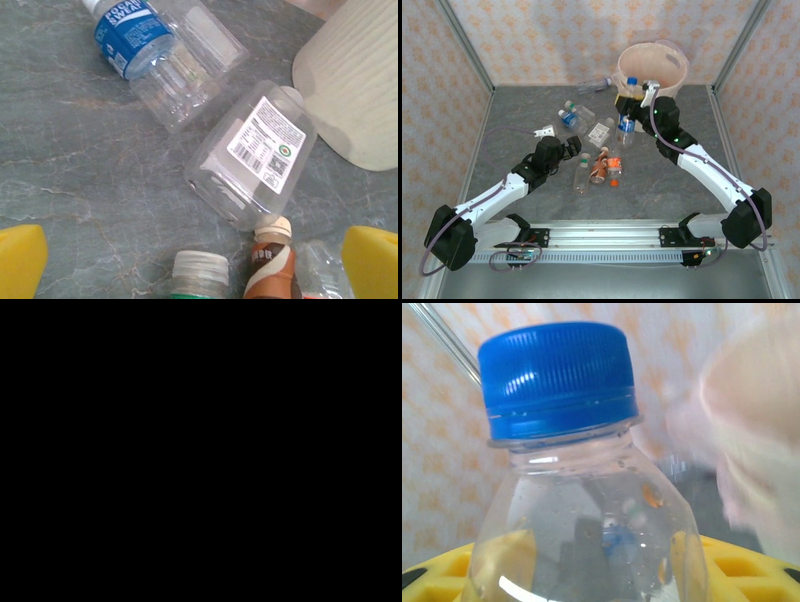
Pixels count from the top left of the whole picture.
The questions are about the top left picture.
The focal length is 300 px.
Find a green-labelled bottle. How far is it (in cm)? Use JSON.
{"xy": [198, 284], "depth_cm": 19.9}
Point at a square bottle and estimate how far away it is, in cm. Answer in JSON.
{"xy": [254, 155], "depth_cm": 26.3}
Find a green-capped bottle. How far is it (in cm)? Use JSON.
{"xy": [193, 30], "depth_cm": 30.1}
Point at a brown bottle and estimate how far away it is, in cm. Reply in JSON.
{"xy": [270, 273], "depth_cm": 23.4}
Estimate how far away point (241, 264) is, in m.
0.27
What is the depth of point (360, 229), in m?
0.09
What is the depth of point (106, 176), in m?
0.25
